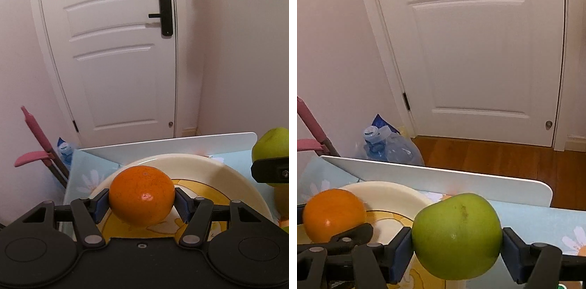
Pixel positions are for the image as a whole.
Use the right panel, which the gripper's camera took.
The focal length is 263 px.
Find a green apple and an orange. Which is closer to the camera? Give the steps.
Green apple: pixel (457, 236), depth ≈ 11.4 cm
Orange: pixel (334, 215), depth ≈ 19.8 cm
Depths: 11.4 < 19.8
Closer: green apple
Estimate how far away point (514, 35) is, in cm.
91.9
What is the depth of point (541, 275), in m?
0.07
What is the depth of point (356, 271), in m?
0.07
